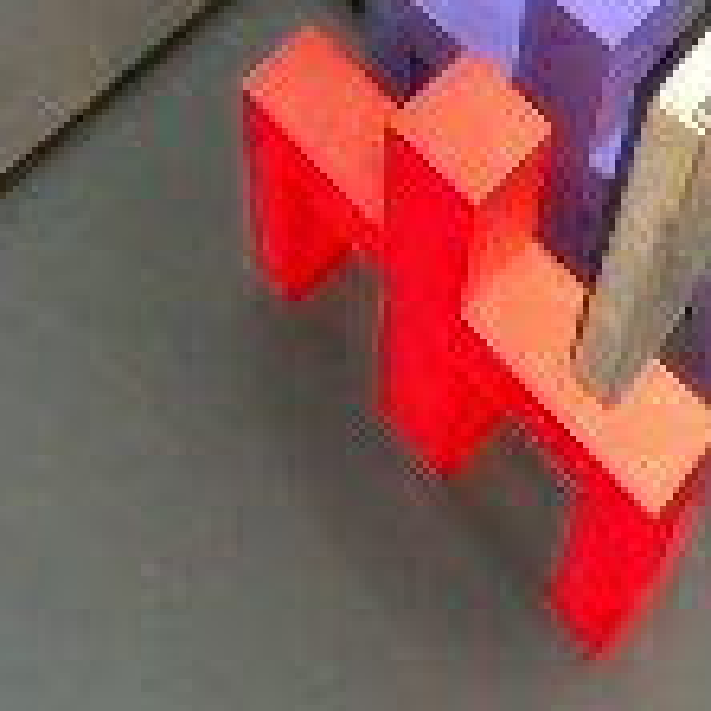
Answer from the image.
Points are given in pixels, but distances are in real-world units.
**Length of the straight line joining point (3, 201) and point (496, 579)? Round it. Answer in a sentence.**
I get 21 cm.

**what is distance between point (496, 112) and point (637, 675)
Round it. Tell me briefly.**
Just about 13 cm.

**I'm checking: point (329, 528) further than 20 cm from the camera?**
yes

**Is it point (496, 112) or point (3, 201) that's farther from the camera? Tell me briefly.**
Point (3, 201), by depth.

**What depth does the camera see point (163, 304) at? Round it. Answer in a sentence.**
Point (163, 304) sits about 35 cm away.

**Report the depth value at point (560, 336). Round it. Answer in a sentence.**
That's 27 cm.

